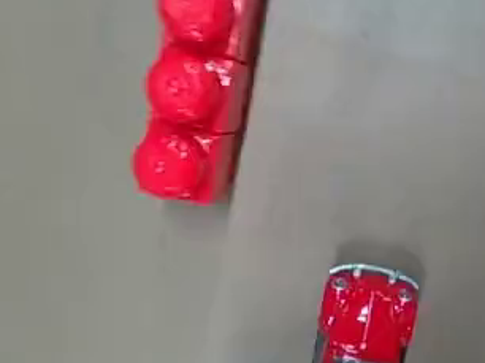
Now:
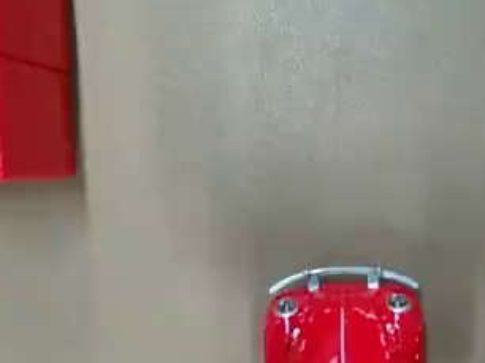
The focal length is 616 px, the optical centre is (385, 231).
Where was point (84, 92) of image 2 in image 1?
[244, 147]
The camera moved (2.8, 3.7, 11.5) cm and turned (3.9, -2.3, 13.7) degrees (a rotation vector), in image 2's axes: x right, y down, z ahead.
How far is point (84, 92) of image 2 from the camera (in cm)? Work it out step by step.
Match in image 1: (244, 147)
Lens distortion: small
With the camera's turn undone = (244, 147) rotated by (-3.9, 2.3, -13.7) degrees = (260, 222)
Disparity in x = 260 - 84 = 176 px
Pixels from centre = 260 - 385 = -125 px
Depth = (focal length * move right - pixels from centre * move ahead) / disparity = (616 * 2.8 - (-125) * 11.5) / 176 = (1724.8 - (-1437.5)) / 176 = 3162.3 / 176 = 18.0 cm
